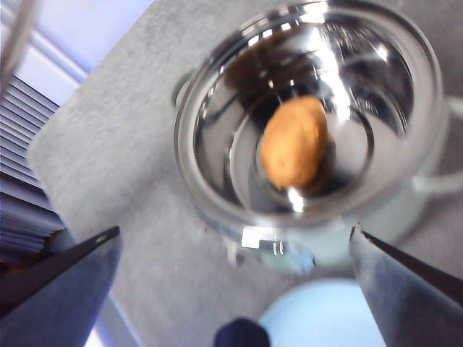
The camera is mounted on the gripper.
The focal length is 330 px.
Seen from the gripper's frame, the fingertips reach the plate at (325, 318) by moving 87 millimeters to the right, 176 millimeters down and 131 millimeters forward.
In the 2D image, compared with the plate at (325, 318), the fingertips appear higher.
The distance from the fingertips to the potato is 186 millimeters.
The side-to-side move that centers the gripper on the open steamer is 16 millimeters to the left.
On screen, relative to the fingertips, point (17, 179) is higher.
